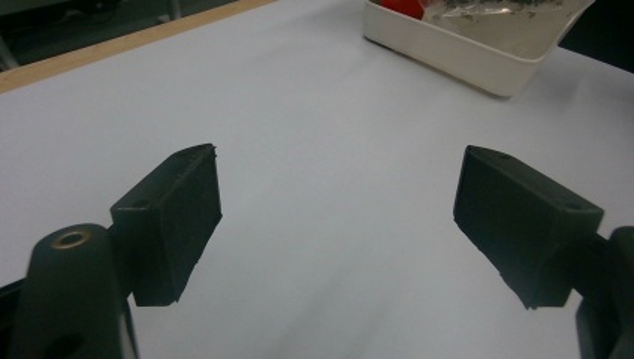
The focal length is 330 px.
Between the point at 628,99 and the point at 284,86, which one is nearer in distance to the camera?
the point at 284,86

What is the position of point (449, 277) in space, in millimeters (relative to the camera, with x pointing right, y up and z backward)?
(90, -66, -219)

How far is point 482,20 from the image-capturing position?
0.45m

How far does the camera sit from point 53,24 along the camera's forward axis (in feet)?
5.46

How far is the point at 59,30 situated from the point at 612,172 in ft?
7.23

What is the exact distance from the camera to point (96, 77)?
0.33 metres

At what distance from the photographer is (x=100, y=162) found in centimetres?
25.5

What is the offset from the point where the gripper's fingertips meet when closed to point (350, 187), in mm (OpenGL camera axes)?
(23, -11, -156)

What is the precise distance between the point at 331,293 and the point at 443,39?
316 mm

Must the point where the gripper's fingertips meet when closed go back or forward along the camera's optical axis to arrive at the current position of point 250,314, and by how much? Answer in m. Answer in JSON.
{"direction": "forward", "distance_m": 0.082}

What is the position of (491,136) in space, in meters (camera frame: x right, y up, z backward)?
(0.177, 0.044, -0.329)

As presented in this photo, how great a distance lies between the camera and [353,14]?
502 millimetres

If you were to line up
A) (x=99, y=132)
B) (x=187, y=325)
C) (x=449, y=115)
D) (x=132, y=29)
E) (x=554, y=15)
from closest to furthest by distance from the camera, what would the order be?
(x=187, y=325)
(x=99, y=132)
(x=449, y=115)
(x=554, y=15)
(x=132, y=29)

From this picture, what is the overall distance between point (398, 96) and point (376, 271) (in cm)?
21.5

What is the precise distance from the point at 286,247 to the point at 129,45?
0.33m

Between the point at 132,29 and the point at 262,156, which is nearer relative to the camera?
the point at 262,156

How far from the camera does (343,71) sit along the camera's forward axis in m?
0.38

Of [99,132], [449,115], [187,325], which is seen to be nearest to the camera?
[187,325]

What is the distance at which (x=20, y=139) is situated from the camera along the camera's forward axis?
0.861 feet

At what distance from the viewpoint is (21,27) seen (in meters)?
1.57

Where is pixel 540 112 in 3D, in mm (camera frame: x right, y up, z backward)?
(256, 77, -368)

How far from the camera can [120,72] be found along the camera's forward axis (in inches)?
13.23

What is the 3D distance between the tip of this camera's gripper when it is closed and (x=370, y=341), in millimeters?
129

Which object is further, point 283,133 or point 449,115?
point 449,115

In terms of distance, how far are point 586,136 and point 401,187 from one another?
240 millimetres

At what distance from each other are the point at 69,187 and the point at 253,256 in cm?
14.8

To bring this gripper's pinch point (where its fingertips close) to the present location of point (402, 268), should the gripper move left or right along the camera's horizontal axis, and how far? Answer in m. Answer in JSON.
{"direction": "right", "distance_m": 0.054}
